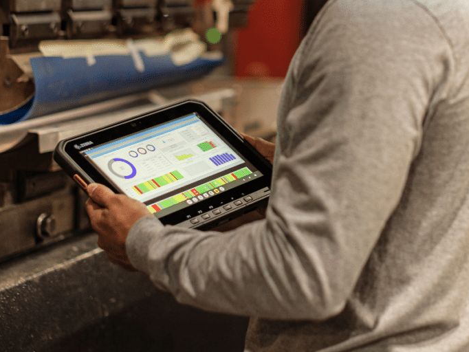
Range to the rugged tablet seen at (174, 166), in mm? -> Looks like 1551 mm.
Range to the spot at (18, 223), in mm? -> Looks like 1938 mm.
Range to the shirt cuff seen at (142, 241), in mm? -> Looks like 1344 mm.
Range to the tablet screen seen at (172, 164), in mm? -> Looks like 1551 mm.
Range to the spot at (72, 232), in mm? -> Looks like 2136 mm.
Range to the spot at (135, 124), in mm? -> Looks like 1600 mm.
